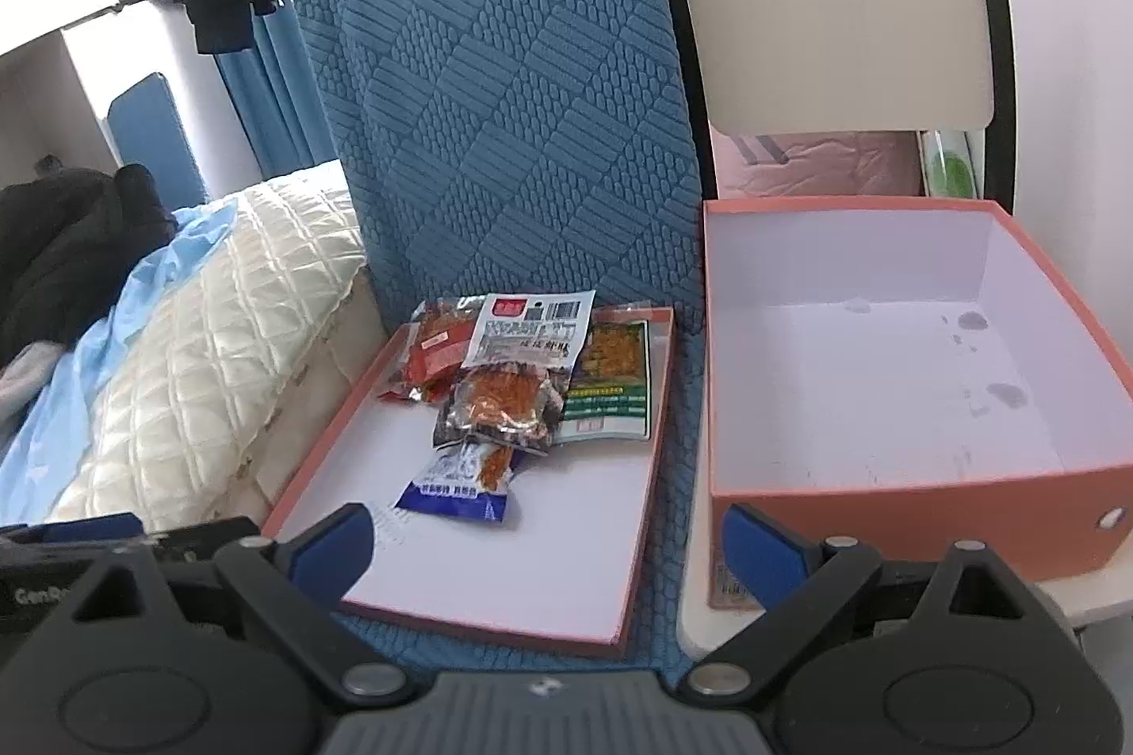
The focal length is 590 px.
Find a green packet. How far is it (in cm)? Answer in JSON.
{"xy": [611, 392], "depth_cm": 49.3}
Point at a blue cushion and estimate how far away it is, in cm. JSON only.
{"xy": [488, 27], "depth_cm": 44.8}
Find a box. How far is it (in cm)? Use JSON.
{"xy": [911, 385], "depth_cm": 43.2}
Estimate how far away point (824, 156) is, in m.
0.950
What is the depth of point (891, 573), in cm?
7.9
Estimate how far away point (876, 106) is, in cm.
44.1
